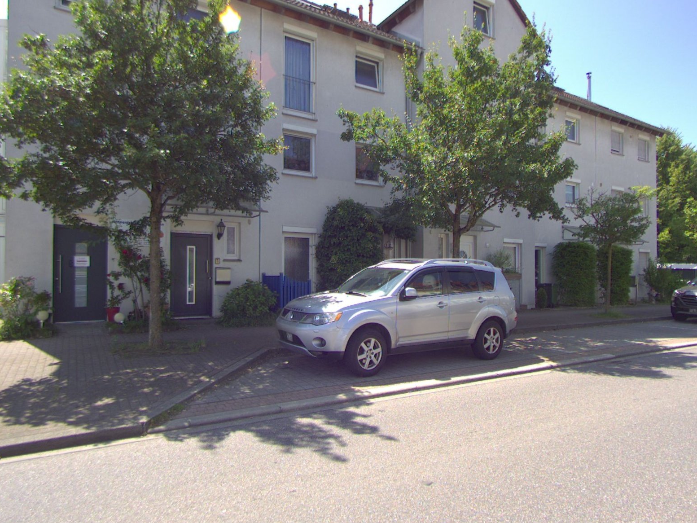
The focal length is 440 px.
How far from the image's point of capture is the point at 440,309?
7.20 meters

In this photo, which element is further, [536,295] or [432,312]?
[536,295]

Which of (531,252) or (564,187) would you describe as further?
(564,187)

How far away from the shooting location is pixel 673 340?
1026cm

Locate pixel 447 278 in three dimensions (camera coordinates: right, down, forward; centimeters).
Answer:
(176, 28, 797)

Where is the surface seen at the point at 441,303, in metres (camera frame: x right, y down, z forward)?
(1.48, 0.64, 7.18)

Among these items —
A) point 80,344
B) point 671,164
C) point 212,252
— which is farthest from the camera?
point 671,164

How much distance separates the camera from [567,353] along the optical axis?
8362 mm

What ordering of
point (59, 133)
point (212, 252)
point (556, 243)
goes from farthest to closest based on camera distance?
point (556, 243) → point (212, 252) → point (59, 133)

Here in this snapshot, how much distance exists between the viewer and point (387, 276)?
852cm

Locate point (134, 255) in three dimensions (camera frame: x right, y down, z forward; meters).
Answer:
(-4.46, -0.12, 9.00)

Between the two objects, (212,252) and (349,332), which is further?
(212,252)

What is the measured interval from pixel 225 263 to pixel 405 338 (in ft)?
20.2

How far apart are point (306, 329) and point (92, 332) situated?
4.88 m

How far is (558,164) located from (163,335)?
860 cm

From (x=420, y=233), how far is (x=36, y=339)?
10475 millimetres

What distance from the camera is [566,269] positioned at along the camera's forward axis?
1771 cm

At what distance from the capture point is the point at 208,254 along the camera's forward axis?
36.8 feet

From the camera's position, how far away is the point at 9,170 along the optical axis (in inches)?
227

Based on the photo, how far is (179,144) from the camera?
5806 millimetres

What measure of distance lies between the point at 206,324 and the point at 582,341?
8.21m

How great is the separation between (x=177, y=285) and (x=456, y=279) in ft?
22.3

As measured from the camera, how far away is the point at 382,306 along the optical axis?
655 centimetres
